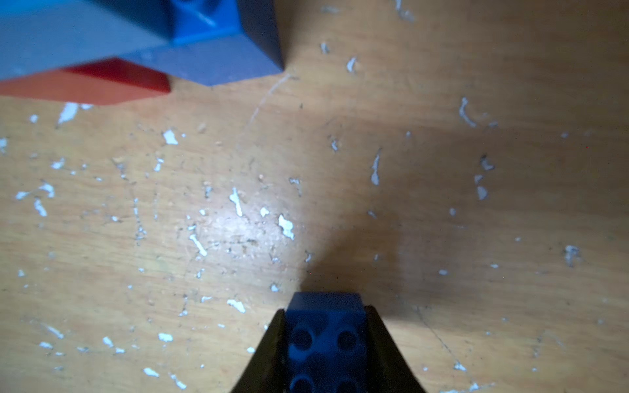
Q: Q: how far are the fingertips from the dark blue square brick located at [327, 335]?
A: 1.5cm.
